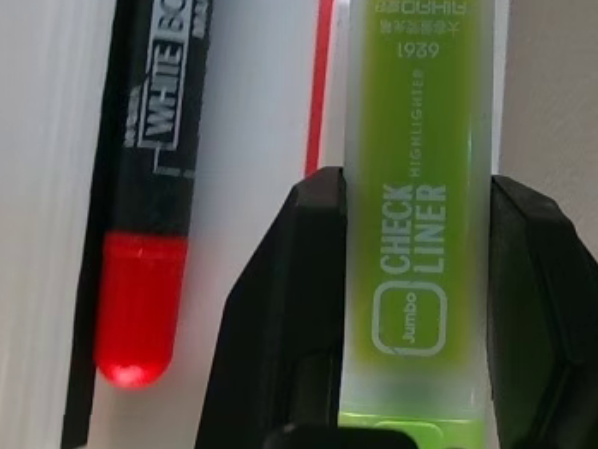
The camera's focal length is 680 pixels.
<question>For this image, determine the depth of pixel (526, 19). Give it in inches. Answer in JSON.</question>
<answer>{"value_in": 5.8}</answer>
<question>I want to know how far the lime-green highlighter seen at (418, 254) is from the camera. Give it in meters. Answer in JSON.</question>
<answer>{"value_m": 0.107}</answer>
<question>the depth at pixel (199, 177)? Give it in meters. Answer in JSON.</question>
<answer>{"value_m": 0.160}</answer>
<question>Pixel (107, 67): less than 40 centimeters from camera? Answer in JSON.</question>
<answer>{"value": true}</answer>
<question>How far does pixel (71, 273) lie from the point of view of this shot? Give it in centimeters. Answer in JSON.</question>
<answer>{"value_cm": 15.5}</answer>
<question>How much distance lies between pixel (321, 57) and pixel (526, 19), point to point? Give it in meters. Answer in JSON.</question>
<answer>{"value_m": 0.048}</answer>
